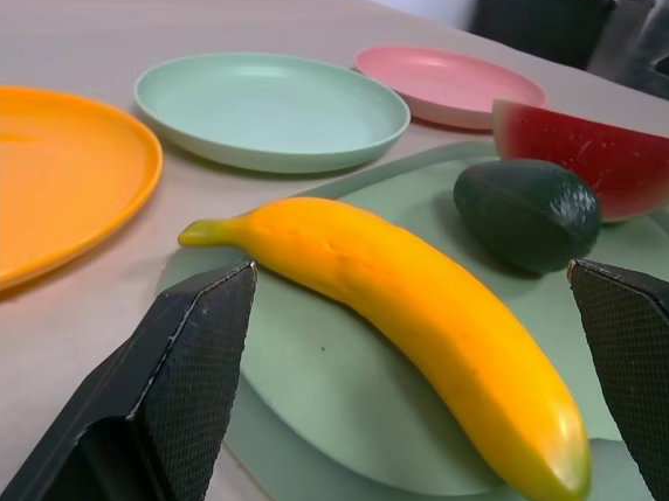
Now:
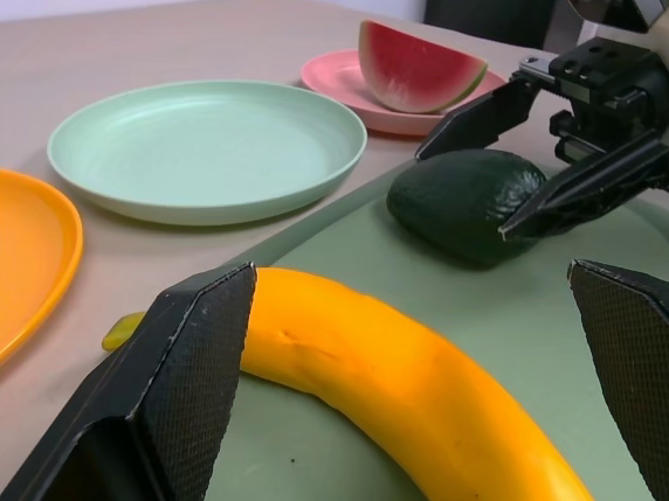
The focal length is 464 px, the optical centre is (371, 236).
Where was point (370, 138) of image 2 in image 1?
[411, 122]
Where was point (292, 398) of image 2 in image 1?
[327, 307]
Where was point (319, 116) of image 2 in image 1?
[369, 96]
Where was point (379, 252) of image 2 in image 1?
[410, 213]
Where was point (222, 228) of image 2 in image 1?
[276, 175]
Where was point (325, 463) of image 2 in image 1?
[350, 355]
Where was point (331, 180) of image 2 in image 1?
[369, 148]
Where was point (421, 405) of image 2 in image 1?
[437, 310]
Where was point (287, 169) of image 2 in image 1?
[335, 137]
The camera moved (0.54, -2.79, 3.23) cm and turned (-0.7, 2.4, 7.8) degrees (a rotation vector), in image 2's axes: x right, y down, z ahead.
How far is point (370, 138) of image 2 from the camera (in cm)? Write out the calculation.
In image 1: (411, 122)
Lens distortion: small
With the camera's turn undone = (411, 122) rotated by (0.7, -2.4, -7.8) degrees = (375, 113)
Disparity in y = 113 - 138 = -25 px
Pixels from centre = 113 - 236 = -123 px
Depth = (focal length * move down - pixels from centre * move ahead) / disparity = (464 * (-2.79) - (-123) * 3.23) / (-25) = (-1294.56 - (-397.29)) / (-25) = -897.27 / (-25) = 35.9 cm
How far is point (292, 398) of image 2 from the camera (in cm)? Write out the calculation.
In image 1: (327, 307)
Lens distortion: small
With the camera's turn undone = (327, 307) rotated by (0.7, -2.4, -7.8) degrees = (317, 308)
Disparity in y = 308 - 398 = -90 px
Pixels from centre = 308 - 236 = 72 px
Depth = (focal length * move down - pixels from centre * move ahead) / disparity = (464 * (-2.79) - 72 * 3.23) / (-90) = (-1294.56 - 232.56) / (-90) = -1527.12 / (-90) = 17.0 cm
